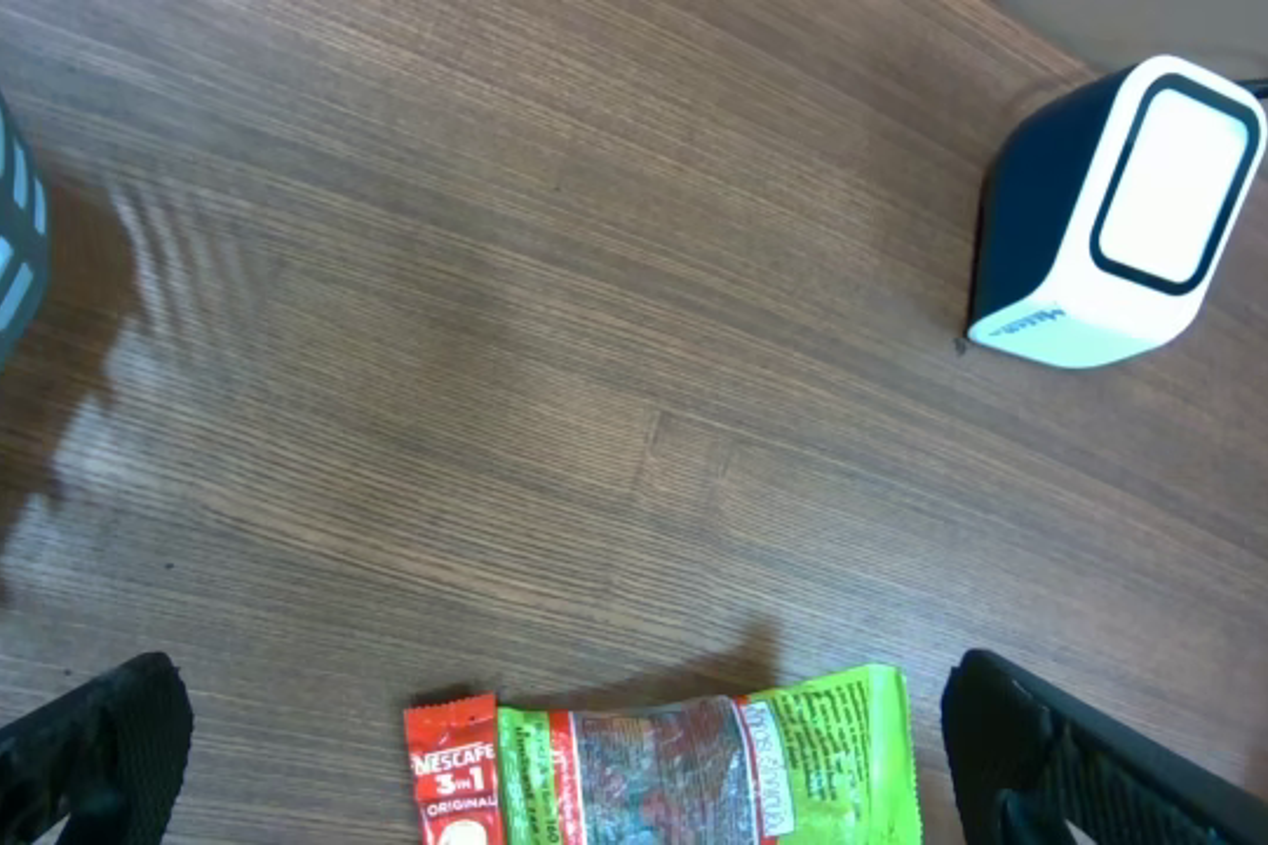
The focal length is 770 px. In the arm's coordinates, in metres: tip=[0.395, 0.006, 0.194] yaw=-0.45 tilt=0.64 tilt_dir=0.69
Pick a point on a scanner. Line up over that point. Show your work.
Scanner: at (1121, 217)
Where the gripper would land: (405, 572)
Gap right in the image ~ 0.294 m
Gap up in the image ~ 0.155 m
Image right, in the arm's axes = (cos(yaw), sin(yaw)) = (cos(-0.45), sin(-0.45)) = (0.900, -0.435)
Image up, in the arm's axes = (-sin(yaw), cos(yaw)) = (0.435, 0.900)
Move = gap right * image right + gap up * image up = 0.294 * (0.900, -0.435) + 0.155 * (0.435, 0.900) = (0.332, 0.012) m
Goal = tip + move = (0.395, 0.006) + (0.332, 0.012) = (0.727, 0.018) m
Length of the move = sqrt(0.332**2 + 0.012**2) = 0.332 m
Lined up already (within 0.02 m)? 0.332 >= 0.02, so no
